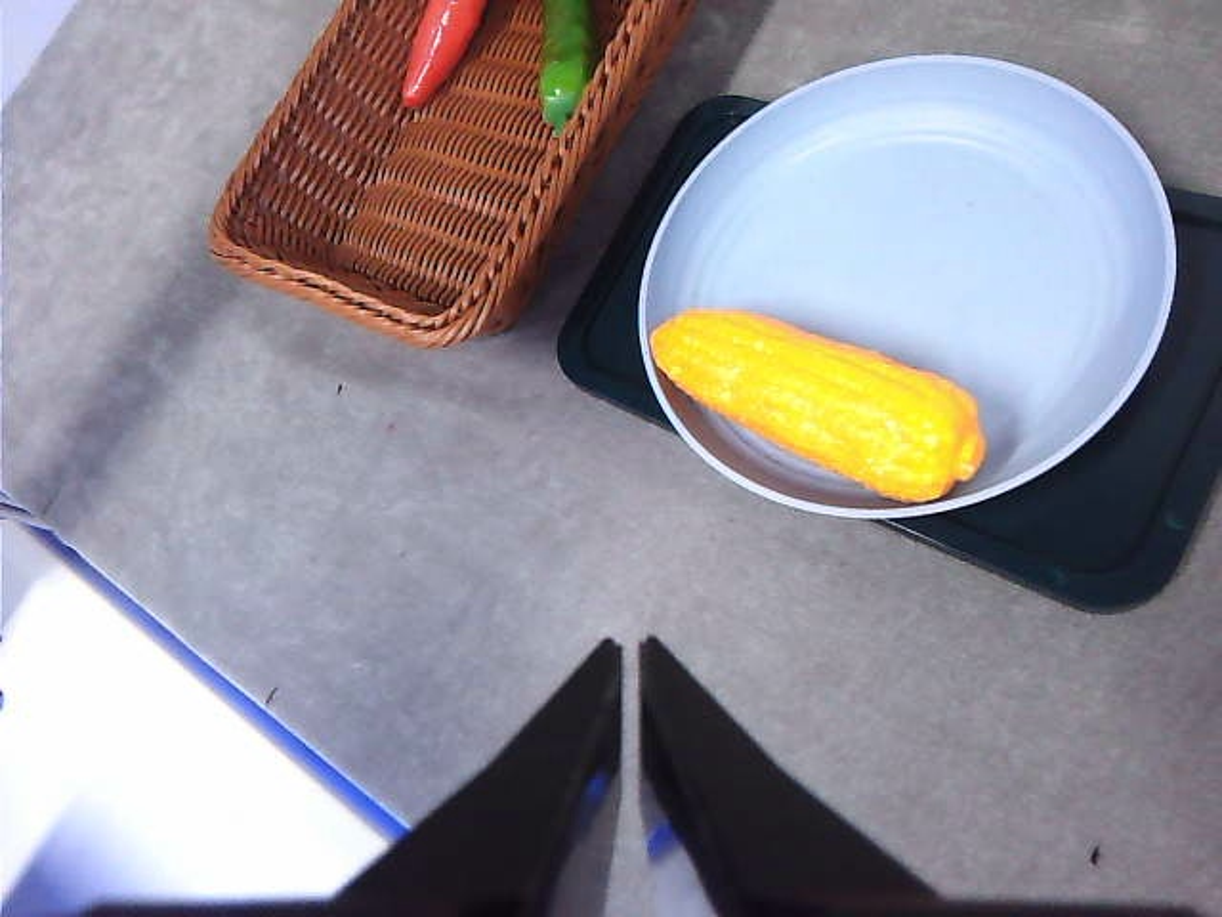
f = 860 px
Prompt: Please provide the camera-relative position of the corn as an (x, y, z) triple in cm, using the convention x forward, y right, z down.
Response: 29.1, 8.6, -1.2

